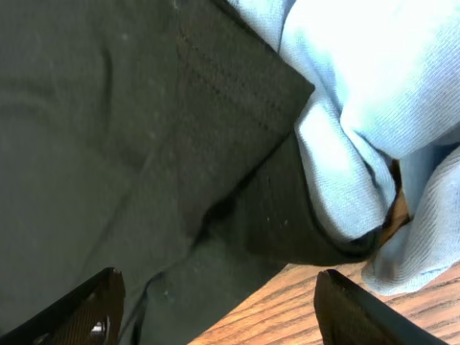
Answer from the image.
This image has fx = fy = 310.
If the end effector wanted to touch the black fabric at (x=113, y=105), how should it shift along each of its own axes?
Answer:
Left: 6.4 centimeters, then up: 2.9 centimeters, then forward: 11.4 centimeters
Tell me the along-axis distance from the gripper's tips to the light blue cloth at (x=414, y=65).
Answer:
2.2 centimeters
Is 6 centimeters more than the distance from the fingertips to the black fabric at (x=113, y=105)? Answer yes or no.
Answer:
No
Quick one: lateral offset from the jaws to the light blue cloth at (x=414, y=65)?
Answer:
Right: 5.6 centimeters
